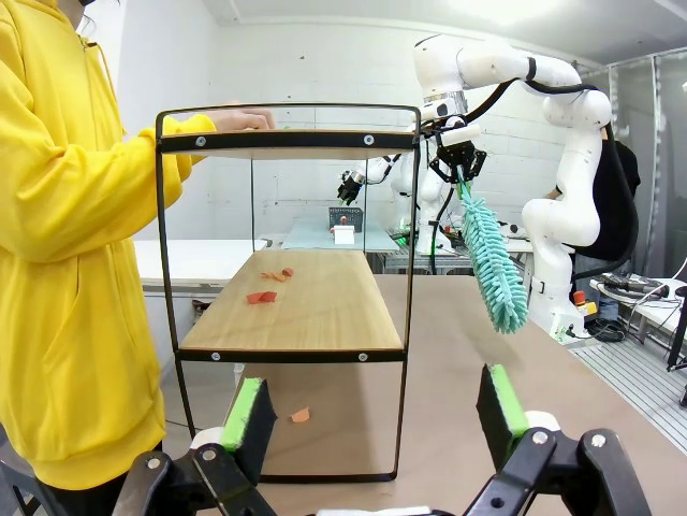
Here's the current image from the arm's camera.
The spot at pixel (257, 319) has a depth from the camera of 38.1 cm.
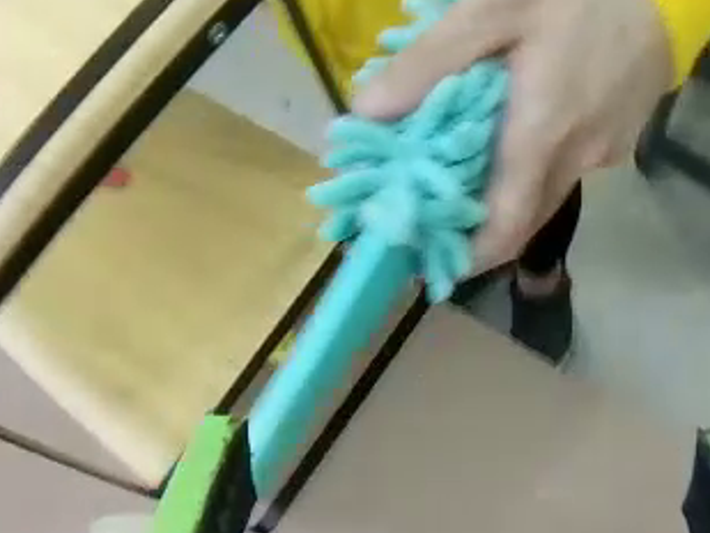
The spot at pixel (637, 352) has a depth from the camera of 118.6 cm.
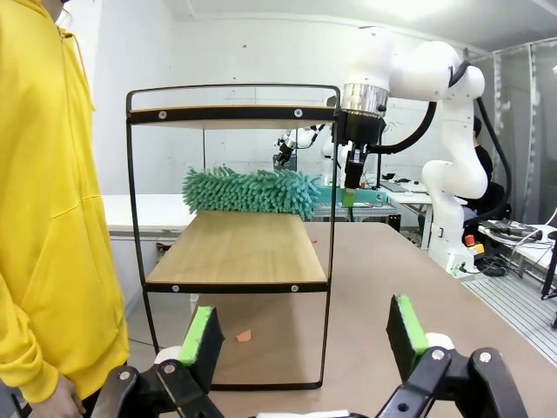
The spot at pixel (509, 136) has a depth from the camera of 274.7 cm.
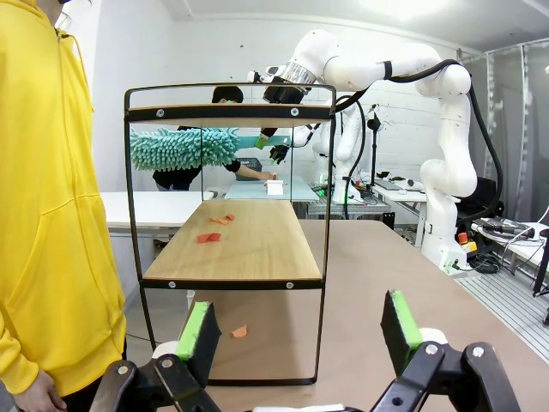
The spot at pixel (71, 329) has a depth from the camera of 39.8 cm.
